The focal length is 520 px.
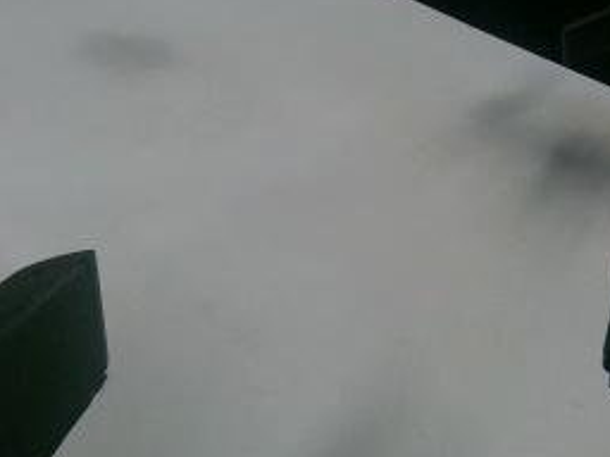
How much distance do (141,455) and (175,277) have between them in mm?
71

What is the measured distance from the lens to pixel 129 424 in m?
0.153

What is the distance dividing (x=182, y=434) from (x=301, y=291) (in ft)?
0.249

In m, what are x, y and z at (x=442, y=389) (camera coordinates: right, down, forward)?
(0.051, 0.060, 0.192)

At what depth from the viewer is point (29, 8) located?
1.112 ft

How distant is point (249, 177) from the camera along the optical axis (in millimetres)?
261

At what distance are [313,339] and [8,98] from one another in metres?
0.197

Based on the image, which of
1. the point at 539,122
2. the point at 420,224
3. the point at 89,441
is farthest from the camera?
the point at 539,122

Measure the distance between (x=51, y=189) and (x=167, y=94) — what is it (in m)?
0.107

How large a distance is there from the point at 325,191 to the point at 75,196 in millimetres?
119

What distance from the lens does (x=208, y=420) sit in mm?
160

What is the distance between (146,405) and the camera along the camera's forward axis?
0.521 ft

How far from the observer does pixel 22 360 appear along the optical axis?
6.6cm

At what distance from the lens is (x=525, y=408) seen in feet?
0.638

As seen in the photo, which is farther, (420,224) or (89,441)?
(420,224)

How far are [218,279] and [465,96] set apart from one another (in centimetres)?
29.5

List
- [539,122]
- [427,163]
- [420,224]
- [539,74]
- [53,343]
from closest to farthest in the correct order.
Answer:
1. [53,343]
2. [420,224]
3. [427,163]
4. [539,122]
5. [539,74]

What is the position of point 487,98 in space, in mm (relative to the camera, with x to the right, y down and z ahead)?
(150, -107, 423)

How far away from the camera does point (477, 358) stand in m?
0.208

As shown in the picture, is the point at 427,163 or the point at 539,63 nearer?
the point at 427,163

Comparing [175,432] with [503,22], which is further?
[503,22]

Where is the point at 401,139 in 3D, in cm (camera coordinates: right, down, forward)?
(6.2, -5.8, 33.3)

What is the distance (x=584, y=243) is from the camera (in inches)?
11.58
